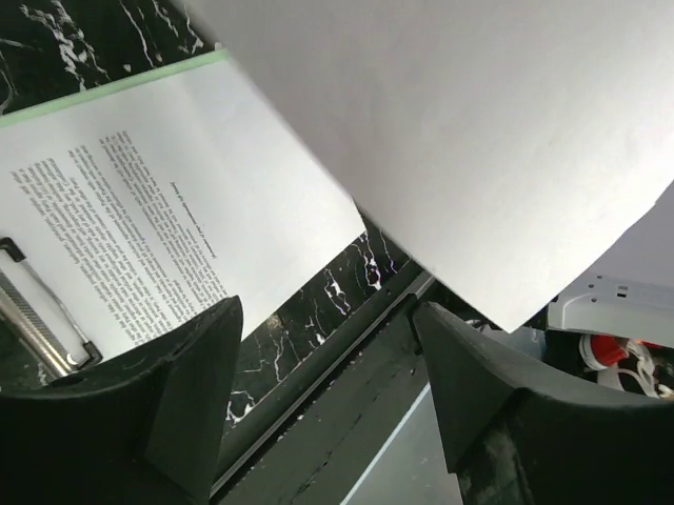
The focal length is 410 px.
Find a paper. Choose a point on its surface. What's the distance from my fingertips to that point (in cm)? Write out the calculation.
Where the fingertips would meet: at (333, 309), depth ~ 14.9 cm
Paper: at (158, 199), depth ~ 30.5 cm
Ahead = object depth - fingertip depth = 30.5 - 14.9 = 15.6 cm
Right of the fingertips ~ -13.2 cm
Down from the fingertips ~ -6.2 cm
Straight-line distance = sqrt(ahead**2 + right**2 + down**2) = sqrt(15.6**2 + (-13.2)**2 + (-6.2)**2) = 21.4 cm
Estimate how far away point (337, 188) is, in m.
0.441
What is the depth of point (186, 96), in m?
0.322
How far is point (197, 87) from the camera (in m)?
0.328
